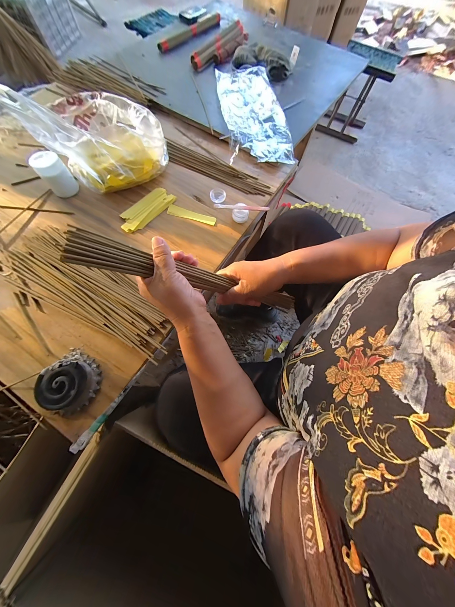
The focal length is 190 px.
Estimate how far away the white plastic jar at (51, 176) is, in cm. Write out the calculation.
Endpoints: (36, 152), (75, 195)
Actual span ≈ 12.6 cm
Span in pixels = √((75 − 36)² + (195 − 152)²) = 58 px
Distance from the camera = focal length × actual span ÷ span in pixels = 190 × 12.6 ÷ 58 = 41.3 cm
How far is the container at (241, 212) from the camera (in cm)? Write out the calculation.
Endpoints: (240, 203), (240, 224)
Actual span ≈ 4.8 cm
Span in pixels = 224 − 203 = 21 px
Distance from the camera = focal length × actual span ÷ span in pixels = 190 × 4.8 ÷ 21 = 43.4 cm
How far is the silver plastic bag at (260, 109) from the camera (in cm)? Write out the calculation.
Endpoints: (240, 68), (268, 162)
Actual span ≈ 27.5 cm
Span in pixels = √((268 − 240)² + (162 − 68)²) = 98 px
Distance from the camera = focal length × actual span ÷ span in pixels = 190 × 27.5 ÷ 98 = 53.3 cm
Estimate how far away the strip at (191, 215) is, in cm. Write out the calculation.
Endpoints: (168, 208), (215, 223)
Actual span ≈ 11.6 cm
Span in pixels = √((215 − 168)² + (223 − 208)²) = 49 px
Distance from the camera = focal length × actual span ÷ span in pixels = 190 × 11.6 ÷ 49 = 45.0 cm
